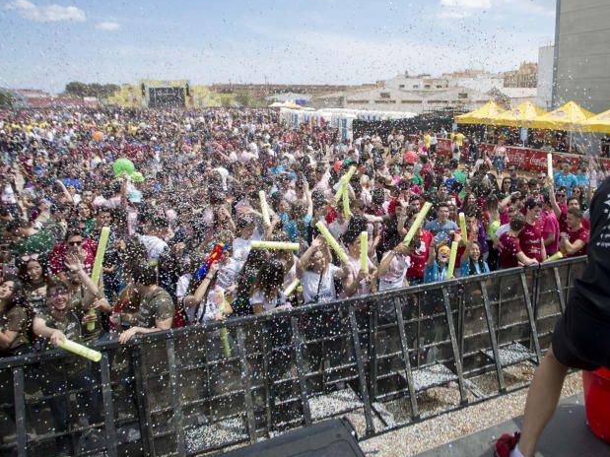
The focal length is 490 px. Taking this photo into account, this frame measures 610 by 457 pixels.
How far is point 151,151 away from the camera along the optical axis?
19.9 metres

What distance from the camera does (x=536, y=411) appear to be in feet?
7.00

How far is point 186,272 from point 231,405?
211 centimetres

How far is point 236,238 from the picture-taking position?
5.94m

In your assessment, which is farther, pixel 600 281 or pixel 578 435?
pixel 578 435

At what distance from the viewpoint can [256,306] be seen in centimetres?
443

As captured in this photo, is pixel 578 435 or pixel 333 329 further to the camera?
pixel 333 329

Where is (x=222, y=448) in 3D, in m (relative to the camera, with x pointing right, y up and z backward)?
(-0.55, -1.51, -3.42)

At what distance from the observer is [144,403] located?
330 centimetres

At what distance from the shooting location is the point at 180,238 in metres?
6.84

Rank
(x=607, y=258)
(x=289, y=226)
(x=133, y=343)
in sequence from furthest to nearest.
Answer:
(x=289, y=226), (x=133, y=343), (x=607, y=258)

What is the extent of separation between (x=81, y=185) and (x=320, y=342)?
10594mm

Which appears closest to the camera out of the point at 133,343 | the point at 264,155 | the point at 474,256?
the point at 133,343

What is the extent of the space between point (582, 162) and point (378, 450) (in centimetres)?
1335

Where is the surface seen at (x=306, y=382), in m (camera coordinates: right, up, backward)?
(0.03, -1.16, -3.66)

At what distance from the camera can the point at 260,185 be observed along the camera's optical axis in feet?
32.1

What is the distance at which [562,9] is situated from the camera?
25.0 m

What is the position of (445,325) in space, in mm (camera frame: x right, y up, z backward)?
(1222, -837, -4048)

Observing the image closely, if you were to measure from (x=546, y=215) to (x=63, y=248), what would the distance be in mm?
5785

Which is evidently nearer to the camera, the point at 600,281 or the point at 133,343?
the point at 600,281

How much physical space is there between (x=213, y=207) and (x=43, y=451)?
15.5ft

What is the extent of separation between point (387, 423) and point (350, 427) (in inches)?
69.4

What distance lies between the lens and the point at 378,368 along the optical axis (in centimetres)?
394
